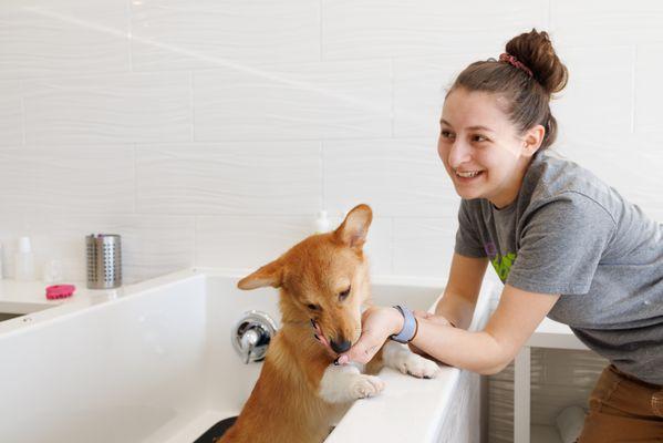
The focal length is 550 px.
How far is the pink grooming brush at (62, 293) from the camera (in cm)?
187.3
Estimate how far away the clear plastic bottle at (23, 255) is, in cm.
214.6
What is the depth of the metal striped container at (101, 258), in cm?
202.5
